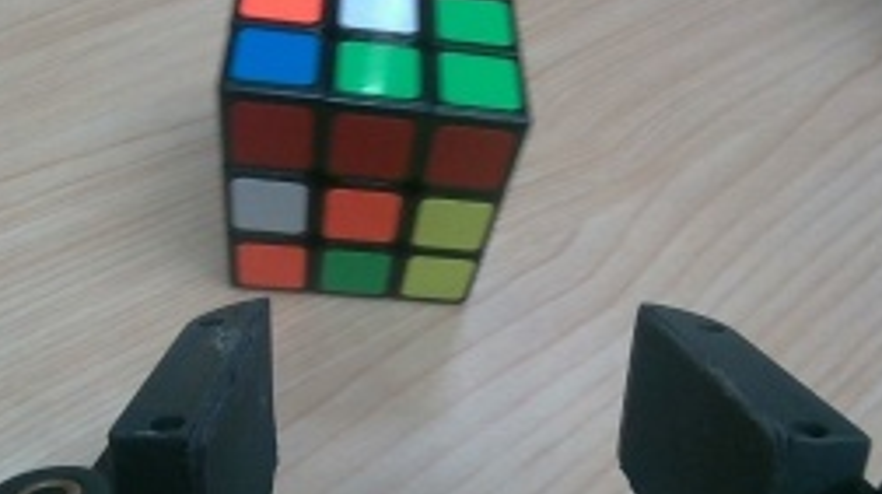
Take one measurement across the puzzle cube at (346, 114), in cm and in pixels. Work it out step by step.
Actual span ≈ 5.4 cm
Edge pixels: (221, 98), (522, 138)
Apparent span = √((522 − 221)² + (138 − 98)²) = 304 px
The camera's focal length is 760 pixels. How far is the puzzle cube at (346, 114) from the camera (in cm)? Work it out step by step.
Distance from the camera = focal length × actual span ÷ apparent span = 760 × 5.4 ÷ 304 = 13.5 cm
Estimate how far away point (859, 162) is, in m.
0.229
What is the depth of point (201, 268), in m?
0.178
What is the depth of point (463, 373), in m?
0.171
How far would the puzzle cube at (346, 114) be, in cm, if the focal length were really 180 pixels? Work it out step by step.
Distance from the camera = focal length × actual span ÷ apparent span = 180 × 5.4 ÷ 304 = 3.2 cm
